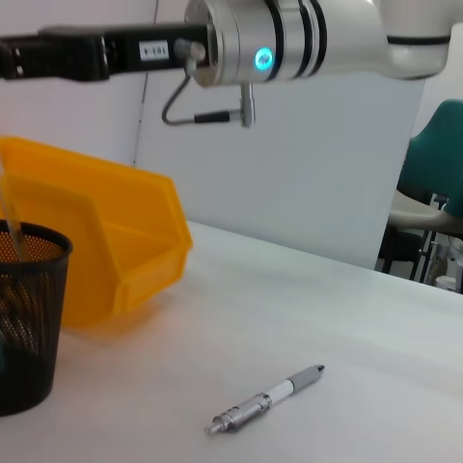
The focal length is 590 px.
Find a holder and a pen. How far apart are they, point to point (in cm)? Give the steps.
Holder: pixel (18, 319), depth ≈ 35.6 cm
Pen: pixel (265, 399), depth ≈ 43.7 cm
Gap in the image plane ≈ 16.3 cm
Depth gap = 43.7 − 35.6 = 8.1 cm
Straight-line distance = √(gap in the image plane² + depth gap²) = √(16.3² + 8.1²) = 18.2 cm
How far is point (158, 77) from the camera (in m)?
0.888
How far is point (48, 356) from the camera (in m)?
0.387
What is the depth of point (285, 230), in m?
0.900
